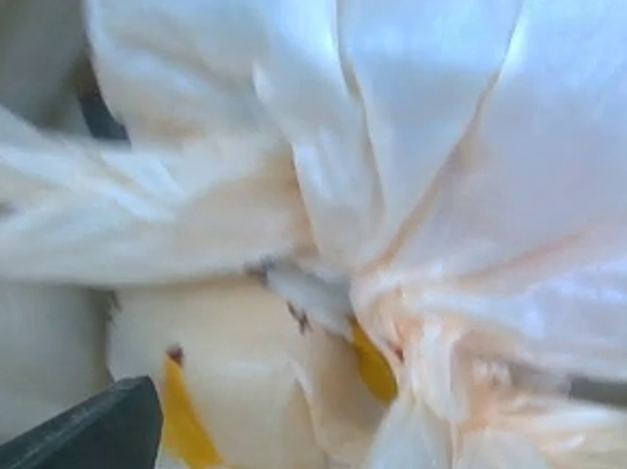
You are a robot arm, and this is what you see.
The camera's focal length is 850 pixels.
Not the pixel distance, the real one: how far is the spot at pixel (434, 360) from the spot at pixel (401, 455)? Measure in centimetres. Just the number. -> 2.6
How far away from the viewer does the spot at pixel (488, 13) sit? Measure in centimetres. Just the number. -> 18.3
The spot at pixel (526, 282) is how far from the spot at pixel (488, 13)? Measure in centimetres. Just the number. -> 6.6
